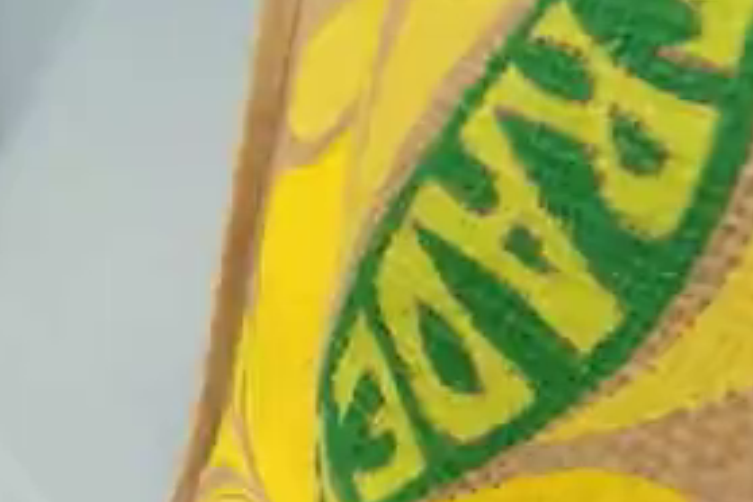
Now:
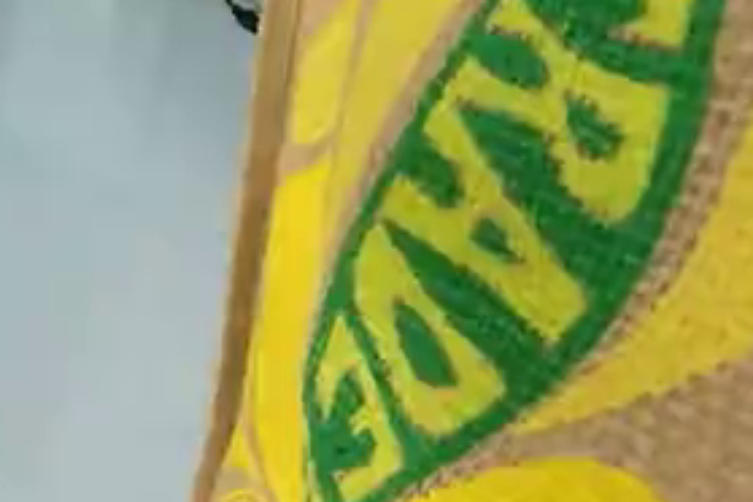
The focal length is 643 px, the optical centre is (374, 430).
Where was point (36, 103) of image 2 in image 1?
out of view
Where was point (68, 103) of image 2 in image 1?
out of view
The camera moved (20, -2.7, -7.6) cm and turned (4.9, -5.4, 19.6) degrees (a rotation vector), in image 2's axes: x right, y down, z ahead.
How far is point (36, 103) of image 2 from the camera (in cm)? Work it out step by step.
In image 1: out of view, so can't triangulate
Depth by eye ≈ 128.2 cm
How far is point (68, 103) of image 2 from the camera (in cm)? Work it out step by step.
In image 1: out of view, so can't triangulate
Depth by eye ≈ 126.8 cm
